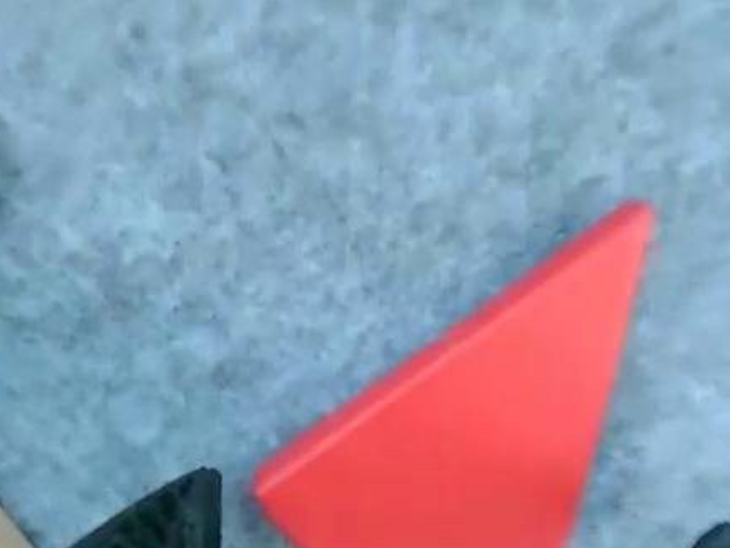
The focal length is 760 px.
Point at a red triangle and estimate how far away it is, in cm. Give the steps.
Position in the image: (469, 467)
Edge pixels: (333, 412), (584, 482)
Size in the image = √((584 - 333)² + (482 - 412)²) = 261 px
Actual size ≈ 3.8 cm
Distance = focal length × actual size / size in the image = 760 × 3.8 / 261 = 11.1 cm
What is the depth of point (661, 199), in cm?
10.5
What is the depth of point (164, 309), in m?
0.12
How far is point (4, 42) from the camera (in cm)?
10.5
